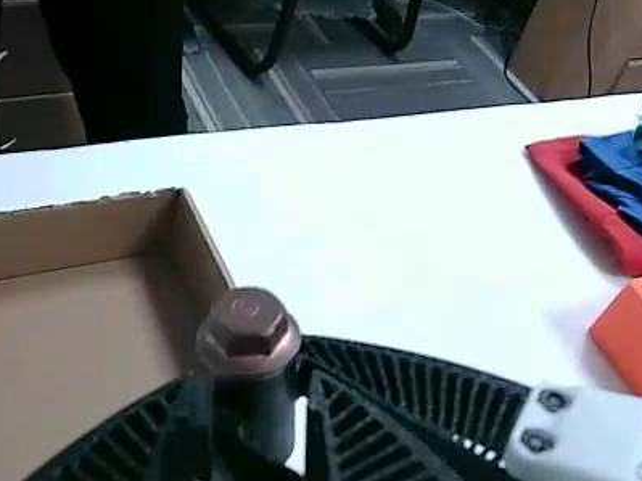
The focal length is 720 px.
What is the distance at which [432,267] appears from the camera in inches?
19.63

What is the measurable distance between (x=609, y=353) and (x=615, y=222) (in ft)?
0.345

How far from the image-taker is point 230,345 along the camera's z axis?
5.95 inches

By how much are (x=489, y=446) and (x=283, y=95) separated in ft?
6.094

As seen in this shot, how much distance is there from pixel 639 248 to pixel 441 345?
0.532 ft

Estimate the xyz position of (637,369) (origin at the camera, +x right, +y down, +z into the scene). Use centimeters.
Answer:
(18.6, 7.6, 44.8)

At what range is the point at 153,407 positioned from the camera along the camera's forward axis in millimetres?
119

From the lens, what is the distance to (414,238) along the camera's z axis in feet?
1.693

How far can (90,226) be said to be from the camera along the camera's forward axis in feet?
1.357

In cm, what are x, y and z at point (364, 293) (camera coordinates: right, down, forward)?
(2.8, 3.4, 46.7)

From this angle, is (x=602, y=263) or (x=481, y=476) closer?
(x=481, y=476)

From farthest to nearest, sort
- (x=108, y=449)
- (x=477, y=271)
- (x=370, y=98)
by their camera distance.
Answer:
(x=370, y=98) → (x=477, y=271) → (x=108, y=449)

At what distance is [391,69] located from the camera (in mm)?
2171

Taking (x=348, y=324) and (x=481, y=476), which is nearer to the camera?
(x=481, y=476)

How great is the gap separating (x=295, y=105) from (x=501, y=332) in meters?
1.526

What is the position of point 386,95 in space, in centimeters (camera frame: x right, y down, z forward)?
(18.0, -39.9, 206.0)

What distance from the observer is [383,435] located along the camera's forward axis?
10.7cm

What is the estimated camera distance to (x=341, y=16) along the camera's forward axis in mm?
2337

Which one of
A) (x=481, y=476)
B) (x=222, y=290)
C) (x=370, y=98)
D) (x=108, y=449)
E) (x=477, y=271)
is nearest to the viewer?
(x=108, y=449)

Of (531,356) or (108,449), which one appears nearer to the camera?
(108,449)

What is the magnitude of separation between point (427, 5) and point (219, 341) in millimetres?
2518

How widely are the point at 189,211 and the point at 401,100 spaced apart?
67.13 inches

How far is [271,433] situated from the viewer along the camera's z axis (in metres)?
0.166
